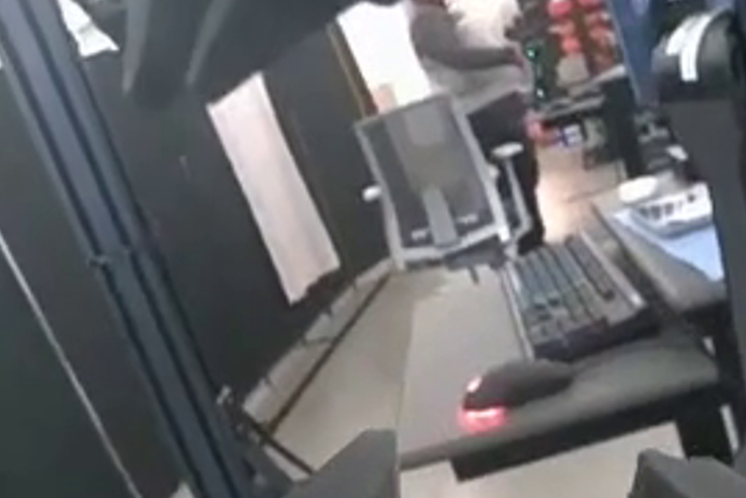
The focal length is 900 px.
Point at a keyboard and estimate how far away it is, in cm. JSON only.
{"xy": [580, 307], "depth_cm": 110.9}
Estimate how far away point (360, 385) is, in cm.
396.6
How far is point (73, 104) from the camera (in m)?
0.509
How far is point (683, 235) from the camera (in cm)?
107.0
